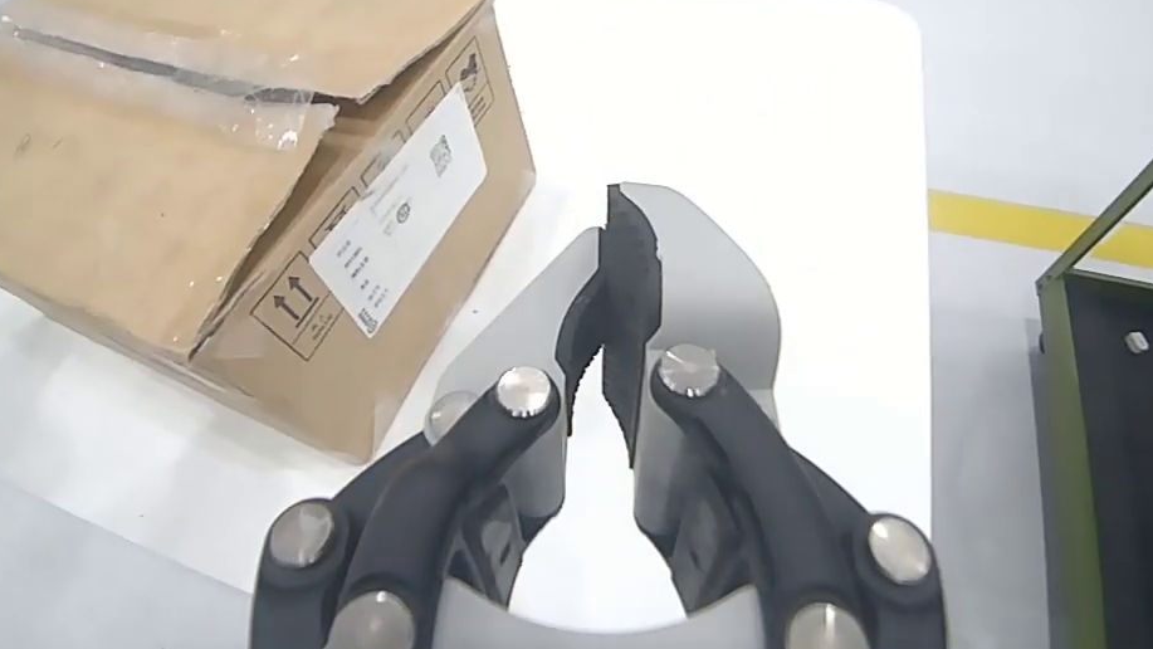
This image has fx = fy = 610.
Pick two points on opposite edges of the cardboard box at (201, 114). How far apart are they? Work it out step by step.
Real size ≈ 33.3 cm
Edge pixels: (11, 2), (477, 277)
Size in the image = √((477 − 11)² + (277 − 2)²) = 541 px
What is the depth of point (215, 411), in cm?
38.2
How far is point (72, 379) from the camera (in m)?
0.403
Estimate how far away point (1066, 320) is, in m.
0.866
